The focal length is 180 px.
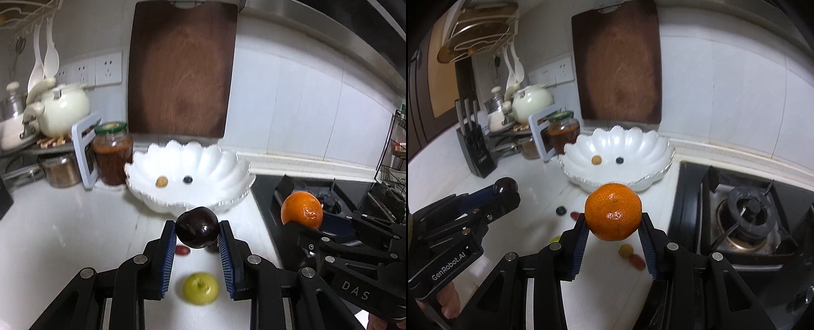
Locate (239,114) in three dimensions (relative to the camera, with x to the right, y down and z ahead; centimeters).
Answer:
(10.6, -14.6, 50.5)

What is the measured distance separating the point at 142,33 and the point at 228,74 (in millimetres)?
249

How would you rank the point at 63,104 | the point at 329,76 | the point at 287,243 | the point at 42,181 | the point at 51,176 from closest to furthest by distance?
the point at 287,243
the point at 63,104
the point at 51,176
the point at 42,181
the point at 329,76

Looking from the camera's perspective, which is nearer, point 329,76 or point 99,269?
point 99,269

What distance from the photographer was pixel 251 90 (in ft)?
1.55

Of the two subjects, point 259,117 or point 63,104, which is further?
point 259,117

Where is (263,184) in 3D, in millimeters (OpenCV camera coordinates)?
(166, 52, 476)

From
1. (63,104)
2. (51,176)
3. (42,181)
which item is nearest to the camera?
(63,104)

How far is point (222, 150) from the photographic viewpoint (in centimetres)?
55.6

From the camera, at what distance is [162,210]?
30.4 centimetres

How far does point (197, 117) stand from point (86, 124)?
28.1cm

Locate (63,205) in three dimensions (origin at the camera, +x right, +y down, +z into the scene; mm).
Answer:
(-328, 89, 327)

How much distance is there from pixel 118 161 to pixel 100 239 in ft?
0.60

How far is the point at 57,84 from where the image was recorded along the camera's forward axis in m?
0.40

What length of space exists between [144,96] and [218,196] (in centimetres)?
31.7

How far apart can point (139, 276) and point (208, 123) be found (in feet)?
1.47

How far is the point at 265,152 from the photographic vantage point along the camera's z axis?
56.5 cm

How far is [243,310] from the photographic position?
187 mm

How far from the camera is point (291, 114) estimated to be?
506 mm

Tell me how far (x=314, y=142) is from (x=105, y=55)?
0.72 meters

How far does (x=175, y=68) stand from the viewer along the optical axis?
0.41m

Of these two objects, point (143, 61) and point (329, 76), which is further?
point (329, 76)

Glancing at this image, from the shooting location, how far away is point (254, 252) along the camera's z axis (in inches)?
11.09
